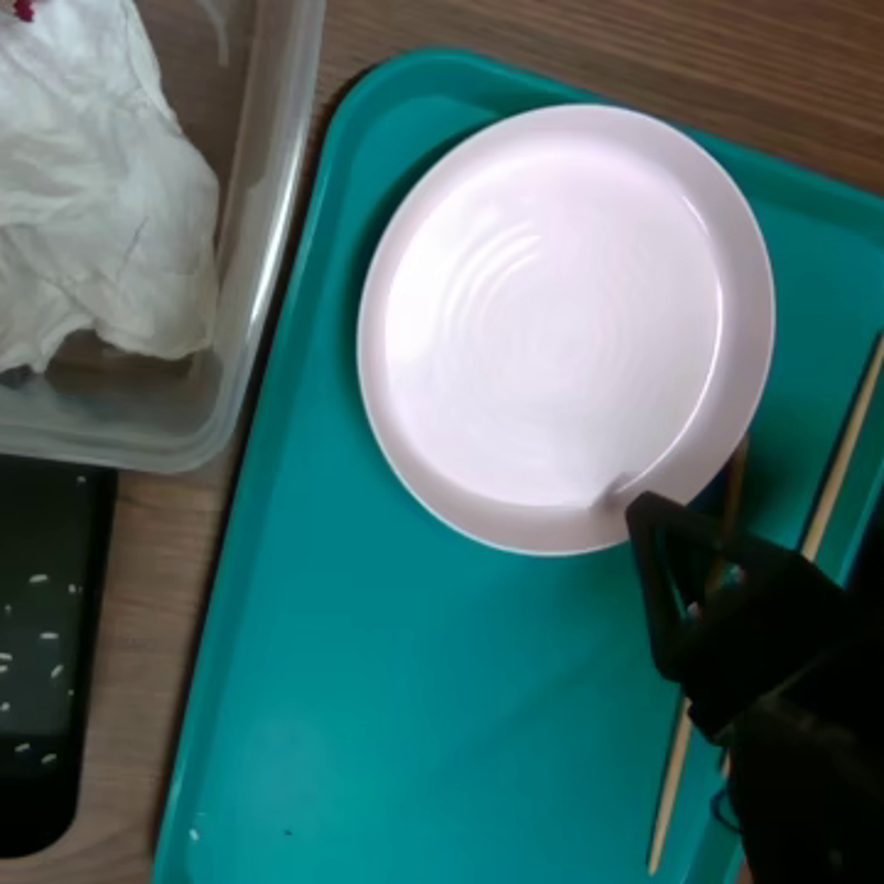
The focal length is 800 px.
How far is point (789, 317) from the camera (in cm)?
36.9
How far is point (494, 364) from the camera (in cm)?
34.3
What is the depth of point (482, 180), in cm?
32.1
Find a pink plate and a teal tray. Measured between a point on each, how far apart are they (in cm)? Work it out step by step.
Pink plate: pixel (566, 330), depth ≈ 34.6 cm
Teal tray: pixel (435, 708), depth ≈ 38.0 cm
Gap in the image plane ≈ 18.3 cm
Depth gap = 38.0 - 34.6 = 3.4 cm
Total distance = sqrt(gap in the image plane^2 + depth gap^2) = sqrt(18.3^2 + 3.4^2) = 18.6 cm
